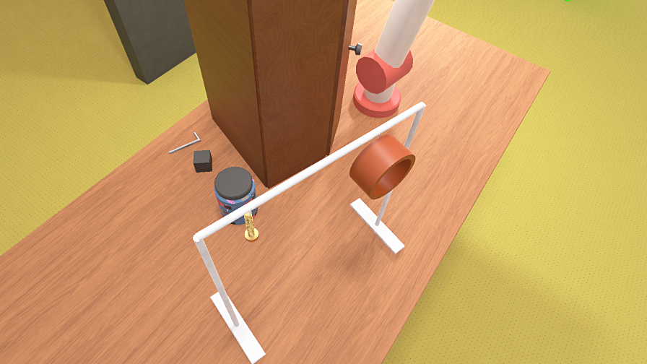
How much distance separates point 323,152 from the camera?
1017 mm

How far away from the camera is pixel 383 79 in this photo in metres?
1.009

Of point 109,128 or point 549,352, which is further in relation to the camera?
point 109,128

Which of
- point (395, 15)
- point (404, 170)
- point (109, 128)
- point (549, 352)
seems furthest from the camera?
point (109, 128)

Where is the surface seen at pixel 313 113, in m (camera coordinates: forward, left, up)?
(0.862, 0.021, 0.150)

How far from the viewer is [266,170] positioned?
91.0cm

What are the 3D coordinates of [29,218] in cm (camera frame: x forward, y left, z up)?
(169.3, 127.4, -15.8)

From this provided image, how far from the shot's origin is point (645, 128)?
7.424 feet

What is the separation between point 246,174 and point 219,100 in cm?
21.6

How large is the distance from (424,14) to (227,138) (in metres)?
0.579

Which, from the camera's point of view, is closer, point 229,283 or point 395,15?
point 229,283

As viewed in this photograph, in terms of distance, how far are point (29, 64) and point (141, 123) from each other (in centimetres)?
83.0

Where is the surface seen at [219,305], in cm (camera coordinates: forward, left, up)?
(79.4, 21.2, -25.1)

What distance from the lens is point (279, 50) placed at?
0.663 meters

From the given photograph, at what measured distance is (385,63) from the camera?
0.999m

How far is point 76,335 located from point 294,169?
0.570 metres

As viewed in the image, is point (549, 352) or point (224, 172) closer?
point (224, 172)

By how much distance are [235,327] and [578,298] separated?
5.065 ft

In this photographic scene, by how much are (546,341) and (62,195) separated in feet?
7.058

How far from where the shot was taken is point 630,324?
5.273ft

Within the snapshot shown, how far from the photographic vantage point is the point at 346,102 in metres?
1.160

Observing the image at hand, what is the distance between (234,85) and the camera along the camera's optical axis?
796mm

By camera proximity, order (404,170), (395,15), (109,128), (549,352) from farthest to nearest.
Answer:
(109,128) → (549,352) → (395,15) → (404,170)
